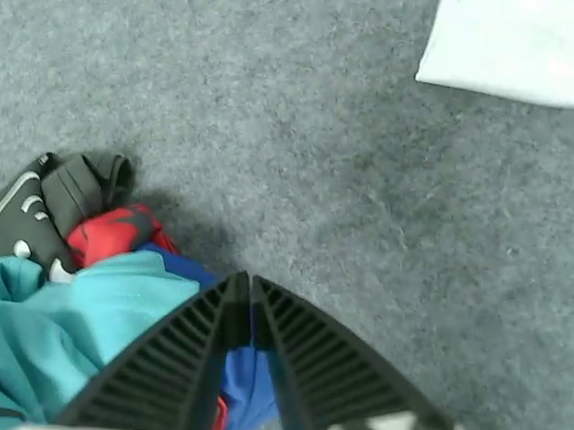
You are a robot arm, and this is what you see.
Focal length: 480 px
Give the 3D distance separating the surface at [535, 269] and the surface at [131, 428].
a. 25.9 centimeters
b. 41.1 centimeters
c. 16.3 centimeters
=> a. 25.9 centimeters
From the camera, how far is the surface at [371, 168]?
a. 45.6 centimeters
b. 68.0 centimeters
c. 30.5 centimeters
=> c. 30.5 centimeters
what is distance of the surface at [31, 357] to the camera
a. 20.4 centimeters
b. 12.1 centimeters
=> a. 20.4 centimeters
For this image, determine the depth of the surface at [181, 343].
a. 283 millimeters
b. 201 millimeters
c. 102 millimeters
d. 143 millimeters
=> c. 102 millimeters
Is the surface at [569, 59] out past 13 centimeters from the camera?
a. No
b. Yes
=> b. Yes
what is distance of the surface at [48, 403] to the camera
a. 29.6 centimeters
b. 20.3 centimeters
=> b. 20.3 centimeters
